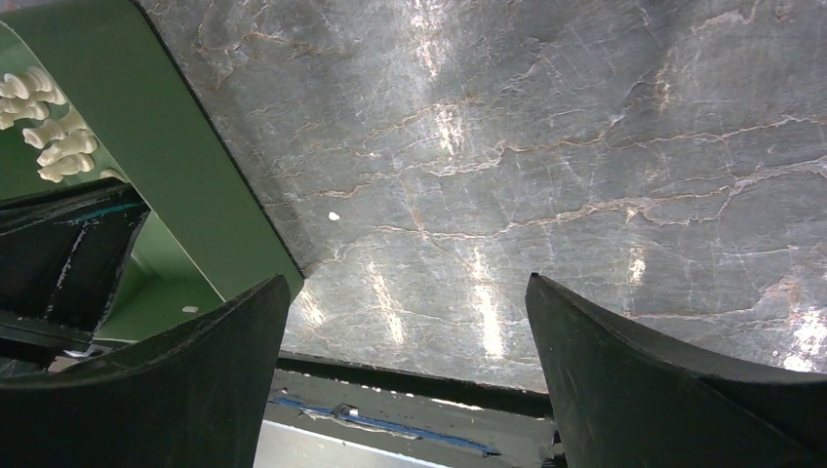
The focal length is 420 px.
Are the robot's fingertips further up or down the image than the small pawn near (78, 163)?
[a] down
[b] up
[a] down
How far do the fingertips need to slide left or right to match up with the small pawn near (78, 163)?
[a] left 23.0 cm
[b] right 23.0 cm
[a] left 23.0 cm
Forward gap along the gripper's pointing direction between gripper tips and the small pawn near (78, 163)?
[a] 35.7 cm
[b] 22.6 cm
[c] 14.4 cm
[c] 14.4 cm
